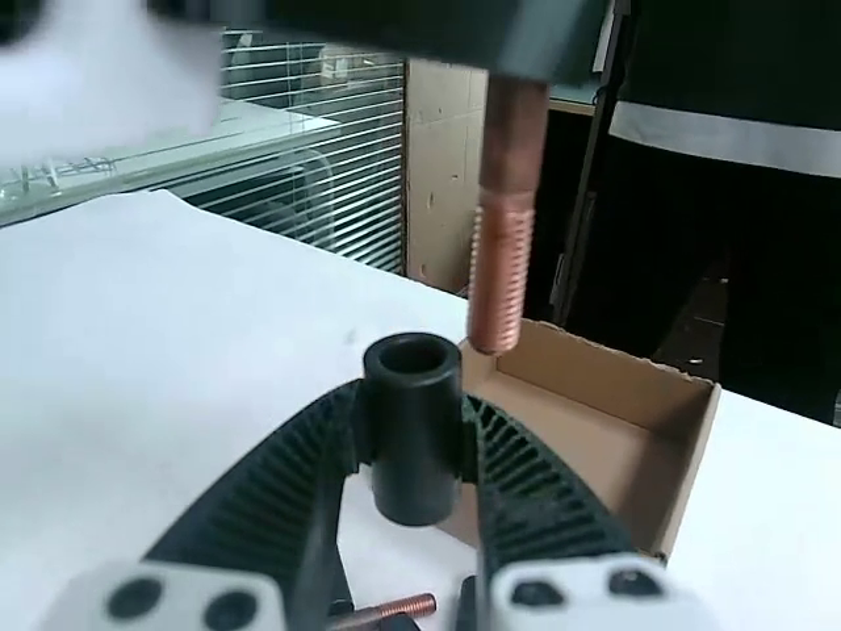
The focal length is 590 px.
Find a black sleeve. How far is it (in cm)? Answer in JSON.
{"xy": [414, 443], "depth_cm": 12.4}
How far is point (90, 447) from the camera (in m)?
0.354
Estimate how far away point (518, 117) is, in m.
0.096
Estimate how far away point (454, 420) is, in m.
0.127
